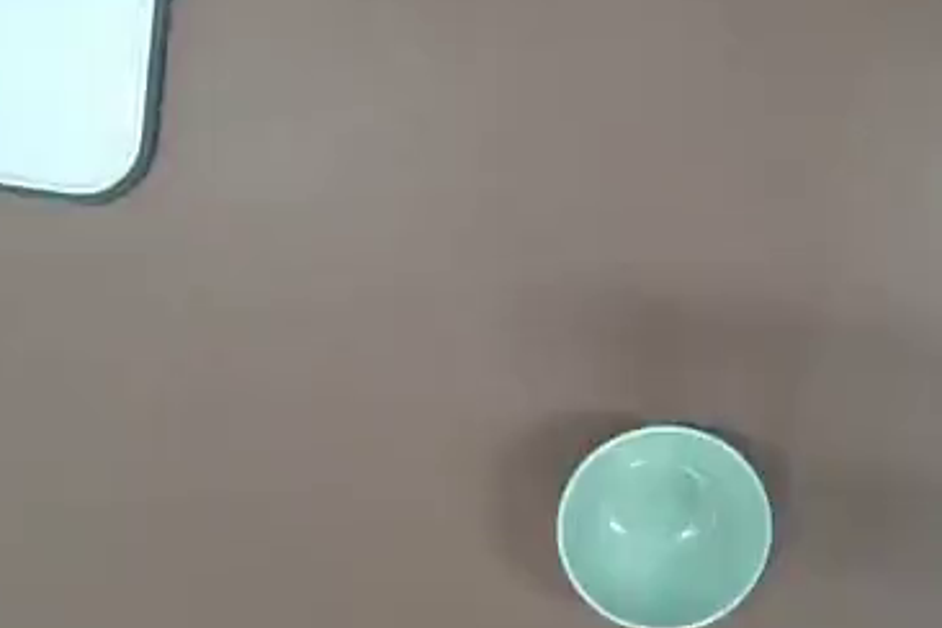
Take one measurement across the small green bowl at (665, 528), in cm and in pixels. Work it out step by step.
Real span ≈ 12.3 cm
Edge pixels: (557, 530), (773, 530)
Span in pixels = 773 - 557 = 216 px
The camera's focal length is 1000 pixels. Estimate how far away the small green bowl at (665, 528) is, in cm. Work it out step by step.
Depth = focal length · real span / span in pixels = 1000 · 12.3 / 216 = 56.9 cm
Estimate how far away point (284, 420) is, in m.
0.613
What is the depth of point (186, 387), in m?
0.612
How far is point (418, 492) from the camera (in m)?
0.617
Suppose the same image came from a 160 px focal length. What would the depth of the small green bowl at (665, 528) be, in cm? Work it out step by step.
Depth = focal length · real span / span in pixels = 160 · 12.3 / 216 = 9.1 cm
